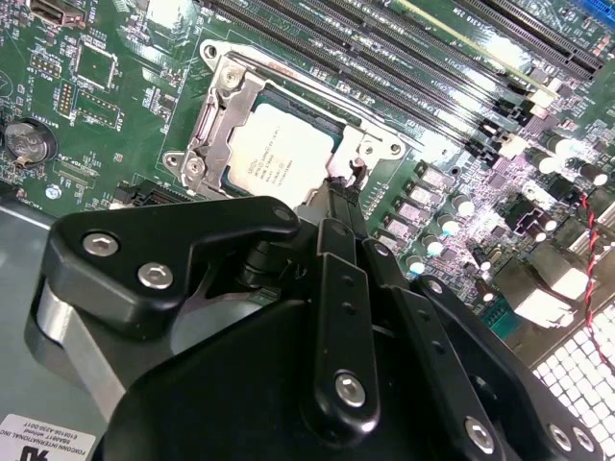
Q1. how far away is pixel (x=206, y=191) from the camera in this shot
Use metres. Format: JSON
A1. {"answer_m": 0.193}

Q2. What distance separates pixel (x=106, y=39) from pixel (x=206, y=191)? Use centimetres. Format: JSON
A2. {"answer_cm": 7.9}

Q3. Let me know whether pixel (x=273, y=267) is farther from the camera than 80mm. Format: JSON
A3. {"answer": true}

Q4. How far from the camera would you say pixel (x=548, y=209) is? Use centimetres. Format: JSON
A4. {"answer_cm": 19.2}

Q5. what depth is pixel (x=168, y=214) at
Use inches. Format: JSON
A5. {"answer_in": 3.5}

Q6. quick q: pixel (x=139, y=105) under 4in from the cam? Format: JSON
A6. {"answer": false}

